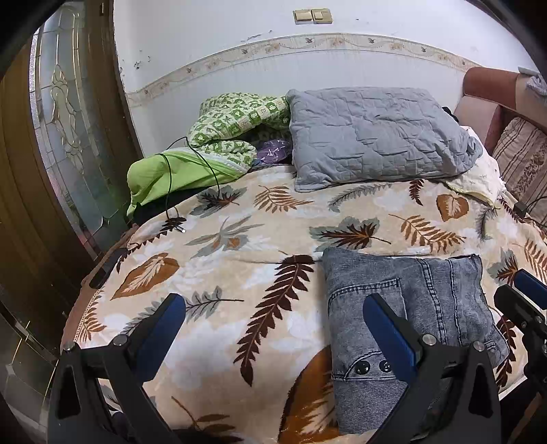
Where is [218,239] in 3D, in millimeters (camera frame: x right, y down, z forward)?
(-116, 9, 443)

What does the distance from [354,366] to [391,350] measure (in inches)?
4.77

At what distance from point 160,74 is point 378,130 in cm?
110.1

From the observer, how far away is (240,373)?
205mm

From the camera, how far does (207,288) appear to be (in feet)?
1.051

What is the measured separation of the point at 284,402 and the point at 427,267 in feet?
0.763

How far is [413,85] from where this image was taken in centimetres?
65.1

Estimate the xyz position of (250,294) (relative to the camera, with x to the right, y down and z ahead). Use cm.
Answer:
(-3.3, 8.8, 30.0)

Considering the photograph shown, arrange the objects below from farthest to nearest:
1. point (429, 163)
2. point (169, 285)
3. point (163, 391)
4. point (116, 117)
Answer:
1. point (116, 117)
2. point (429, 163)
3. point (169, 285)
4. point (163, 391)

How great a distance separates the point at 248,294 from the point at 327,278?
0.388ft

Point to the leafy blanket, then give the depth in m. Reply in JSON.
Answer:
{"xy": [239, 239], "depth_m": 0.422}

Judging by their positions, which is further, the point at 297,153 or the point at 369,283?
the point at 297,153

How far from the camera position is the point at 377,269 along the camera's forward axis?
0.246 metres

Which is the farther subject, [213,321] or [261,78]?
[261,78]

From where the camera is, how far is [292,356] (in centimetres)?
21.6

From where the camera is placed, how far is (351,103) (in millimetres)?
542

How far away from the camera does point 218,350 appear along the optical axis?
230 mm

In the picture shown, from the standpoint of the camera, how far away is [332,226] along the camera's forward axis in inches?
16.43

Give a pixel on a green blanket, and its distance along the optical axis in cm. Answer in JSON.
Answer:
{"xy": [232, 126], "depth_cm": 59.7}

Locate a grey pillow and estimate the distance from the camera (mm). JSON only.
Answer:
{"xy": [372, 133], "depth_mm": 493}
